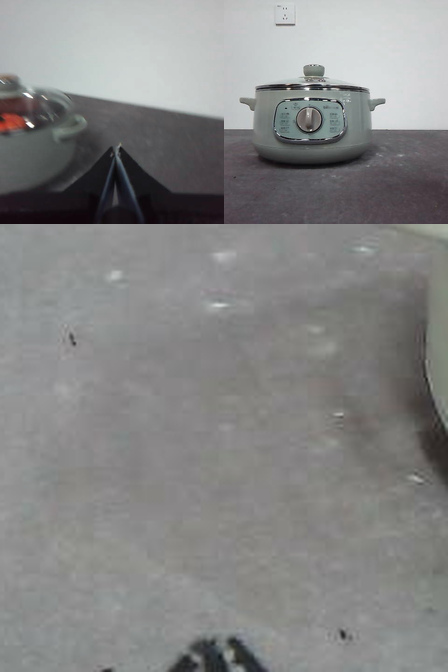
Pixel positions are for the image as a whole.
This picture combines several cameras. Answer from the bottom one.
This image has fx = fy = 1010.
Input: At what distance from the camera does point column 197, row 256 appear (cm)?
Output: 59.8 cm
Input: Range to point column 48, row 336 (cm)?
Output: 52.3 cm
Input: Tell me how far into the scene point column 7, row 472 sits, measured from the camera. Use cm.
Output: 41.2 cm
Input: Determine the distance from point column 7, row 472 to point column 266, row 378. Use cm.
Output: 12.4 cm
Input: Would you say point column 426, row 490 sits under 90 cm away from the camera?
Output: Yes
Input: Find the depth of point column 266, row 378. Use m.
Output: 0.458 m
